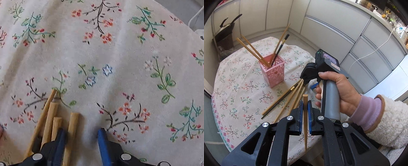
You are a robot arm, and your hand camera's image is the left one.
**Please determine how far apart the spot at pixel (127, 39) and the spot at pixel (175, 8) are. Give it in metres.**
The distance is about 0.08 metres.

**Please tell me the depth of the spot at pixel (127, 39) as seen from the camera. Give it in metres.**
The spot at pixel (127, 39) sits about 0.12 metres away.

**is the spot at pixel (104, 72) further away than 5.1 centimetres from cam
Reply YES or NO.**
YES

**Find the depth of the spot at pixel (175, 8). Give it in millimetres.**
I'd say 116 millimetres.

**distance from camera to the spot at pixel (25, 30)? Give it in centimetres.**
It's about 12 centimetres away.

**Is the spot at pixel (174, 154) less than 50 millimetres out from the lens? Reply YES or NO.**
NO

